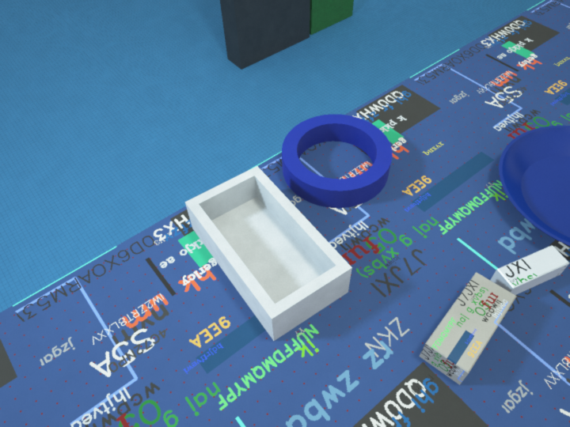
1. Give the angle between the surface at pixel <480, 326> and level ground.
0°.
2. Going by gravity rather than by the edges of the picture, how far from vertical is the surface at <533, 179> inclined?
90°.
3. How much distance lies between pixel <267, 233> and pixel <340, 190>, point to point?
0.075 m.
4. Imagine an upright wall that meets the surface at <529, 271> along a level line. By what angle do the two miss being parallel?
90°.
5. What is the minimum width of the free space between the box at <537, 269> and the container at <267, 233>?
0.116 m.
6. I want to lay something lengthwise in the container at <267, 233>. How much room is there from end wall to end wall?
0.114 m.
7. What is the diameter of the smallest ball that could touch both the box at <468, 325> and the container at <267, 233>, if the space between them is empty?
0.071 m.
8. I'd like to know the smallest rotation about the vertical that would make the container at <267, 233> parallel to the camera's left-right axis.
55°.
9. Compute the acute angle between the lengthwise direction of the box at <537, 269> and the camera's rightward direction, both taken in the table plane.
24°.
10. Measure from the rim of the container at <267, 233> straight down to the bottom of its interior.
0.028 m.
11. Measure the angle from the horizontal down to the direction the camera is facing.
51°.
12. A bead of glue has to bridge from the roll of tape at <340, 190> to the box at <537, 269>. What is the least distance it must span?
0.123 m.
